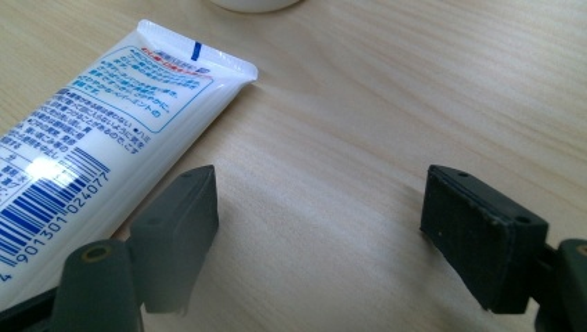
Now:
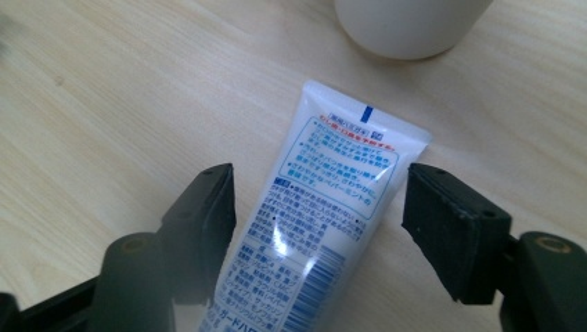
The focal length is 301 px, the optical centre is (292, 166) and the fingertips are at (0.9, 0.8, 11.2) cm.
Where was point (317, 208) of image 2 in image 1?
[88, 112]
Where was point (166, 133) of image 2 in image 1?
out of view
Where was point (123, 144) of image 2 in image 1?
out of view
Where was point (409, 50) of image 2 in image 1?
[252, 2]
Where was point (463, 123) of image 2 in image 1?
[301, 68]
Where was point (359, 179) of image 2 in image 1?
[155, 93]
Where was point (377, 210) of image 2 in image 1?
[169, 126]
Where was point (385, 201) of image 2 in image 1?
[186, 119]
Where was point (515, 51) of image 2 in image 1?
[357, 11]
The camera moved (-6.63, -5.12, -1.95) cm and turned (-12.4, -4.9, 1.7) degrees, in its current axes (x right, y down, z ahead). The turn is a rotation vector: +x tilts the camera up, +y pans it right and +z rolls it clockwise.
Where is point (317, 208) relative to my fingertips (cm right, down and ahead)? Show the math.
In image 1: (88, 112)
Lens distortion: small
Corrected for the turn = (88, 112) rotated by (12.4, 4.9, -1.7) degrees = (110, 52)
Shift in x = 110 - 317 = -207 px
Pixels from centre = 110 - 292 = -182 px
Depth = (focal length · move right - pixels from centre · move ahead) / shift = (301 · (-6.63) - (-182) · (-1.95)) / (-207) = (-1995.63 - 354.9) / (-207) = -2350.53 / (-207) = 11.4 cm
Right of the camera = (x - centre x) · depth / focal length = (317 - 292) · 11.4 / 301 = 0.9 cm
Down from the camera = (y - centre y) · depth / focal length = (208 - 166) · 11.4 / 301 = 1.6 cm
From the fingertips = (right, down, depth) - fingertips = (0.9, 1.6, 11.4) - (0.9, 0.8, 11.2) = (0.0, 0.8, 0.2) cm
Would the fingertips close on that exact spot? yes
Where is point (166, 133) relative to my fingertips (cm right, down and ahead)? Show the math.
In image 1: out of view, so can't triangulate
Estimated depth ≈ 15.6 cm
Right of the camera = (x - centre x) · depth / focal length = (166 - 292) · 15.6 / 301 = -6.5 cm
Down from the camera = (y - centre y) · depth / focal length = (133 - 166) · 15.6 / 301 = -1.7 cm
From the fingertips = (right, down, depth) - fingertips = (-6.5, -1.7, 15.6) - (0.9, 0.8, 11.2) = (-7.4, -2.5, 4.4) cm
Would the fingertips close on that exact spot? no
